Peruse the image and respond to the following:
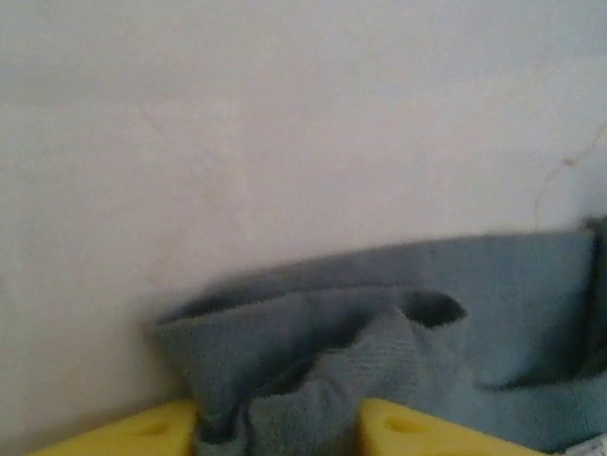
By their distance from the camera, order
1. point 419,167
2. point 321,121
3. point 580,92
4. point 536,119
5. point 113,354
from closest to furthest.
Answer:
1. point 113,354
2. point 321,121
3. point 419,167
4. point 536,119
5. point 580,92

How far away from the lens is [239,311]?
8.8 cm

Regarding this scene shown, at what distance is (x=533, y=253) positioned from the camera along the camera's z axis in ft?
0.524

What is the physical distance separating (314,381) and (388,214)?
5.4cm

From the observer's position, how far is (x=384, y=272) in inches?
4.75

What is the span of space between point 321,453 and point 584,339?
13.2cm

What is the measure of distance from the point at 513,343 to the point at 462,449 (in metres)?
0.086

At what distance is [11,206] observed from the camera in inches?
2.82

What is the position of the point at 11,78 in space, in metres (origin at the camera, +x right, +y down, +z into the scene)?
(-0.041, -0.021, 0.071)

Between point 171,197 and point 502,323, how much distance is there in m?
0.102

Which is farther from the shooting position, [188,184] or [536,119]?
[536,119]

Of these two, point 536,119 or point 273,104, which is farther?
point 536,119

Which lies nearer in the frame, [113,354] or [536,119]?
[113,354]

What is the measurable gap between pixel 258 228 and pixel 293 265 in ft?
0.038

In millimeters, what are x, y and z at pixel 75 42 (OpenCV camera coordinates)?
(-34, -28, 77)

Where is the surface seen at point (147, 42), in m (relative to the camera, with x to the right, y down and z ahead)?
(-0.026, -0.030, 0.084)

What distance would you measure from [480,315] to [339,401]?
7.1 centimetres

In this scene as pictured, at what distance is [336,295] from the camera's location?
10.5 cm

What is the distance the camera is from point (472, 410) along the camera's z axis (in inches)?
5.08

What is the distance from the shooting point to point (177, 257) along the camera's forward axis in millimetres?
89

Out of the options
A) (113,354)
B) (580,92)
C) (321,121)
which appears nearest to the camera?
(113,354)

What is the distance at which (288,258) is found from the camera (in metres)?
0.105

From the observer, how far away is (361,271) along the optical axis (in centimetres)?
11.7
